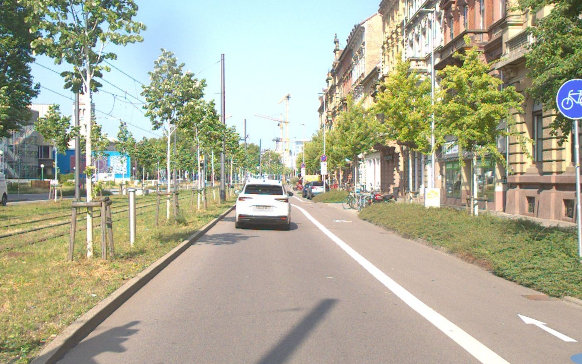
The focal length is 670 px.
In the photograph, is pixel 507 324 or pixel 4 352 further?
pixel 507 324

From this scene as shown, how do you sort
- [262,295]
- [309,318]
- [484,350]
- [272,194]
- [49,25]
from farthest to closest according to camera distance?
1. [272,194]
2. [49,25]
3. [262,295]
4. [309,318]
5. [484,350]

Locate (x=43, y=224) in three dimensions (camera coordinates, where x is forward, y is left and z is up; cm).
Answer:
(2311, 857, -141)

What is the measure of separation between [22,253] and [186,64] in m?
10.6

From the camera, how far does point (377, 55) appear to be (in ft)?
257

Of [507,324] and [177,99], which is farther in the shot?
[177,99]

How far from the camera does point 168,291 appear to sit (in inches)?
364

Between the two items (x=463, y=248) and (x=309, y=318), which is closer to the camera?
(x=309, y=318)

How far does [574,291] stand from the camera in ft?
32.6

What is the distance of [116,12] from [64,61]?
164 centimetres

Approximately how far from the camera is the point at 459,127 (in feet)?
73.0

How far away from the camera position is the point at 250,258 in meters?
13.3

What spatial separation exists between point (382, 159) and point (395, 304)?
58005 mm

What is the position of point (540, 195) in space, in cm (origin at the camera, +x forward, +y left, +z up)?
(2744, -1010, -52)

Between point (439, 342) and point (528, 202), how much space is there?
23.3 m

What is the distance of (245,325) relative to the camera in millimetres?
7183

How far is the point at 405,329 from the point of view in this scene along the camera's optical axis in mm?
7119

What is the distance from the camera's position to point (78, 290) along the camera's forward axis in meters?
8.34

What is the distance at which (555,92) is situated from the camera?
1276 cm

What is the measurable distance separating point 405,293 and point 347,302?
54.4 inches

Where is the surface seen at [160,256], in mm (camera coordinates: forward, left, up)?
(12348, 2405, -1307)

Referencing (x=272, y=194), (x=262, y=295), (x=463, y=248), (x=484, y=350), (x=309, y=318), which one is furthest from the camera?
(x=272, y=194)

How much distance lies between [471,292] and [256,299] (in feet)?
11.0
